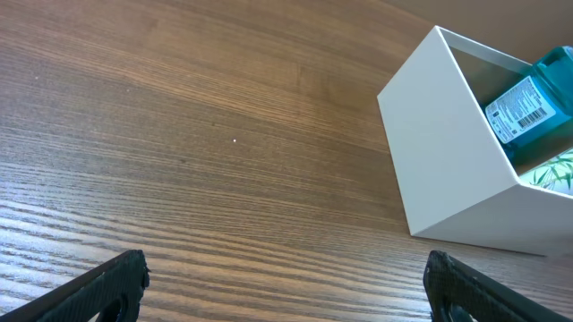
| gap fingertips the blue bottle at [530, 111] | 13.7 inches |
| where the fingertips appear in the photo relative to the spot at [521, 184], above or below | below |
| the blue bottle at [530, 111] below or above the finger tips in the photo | above |
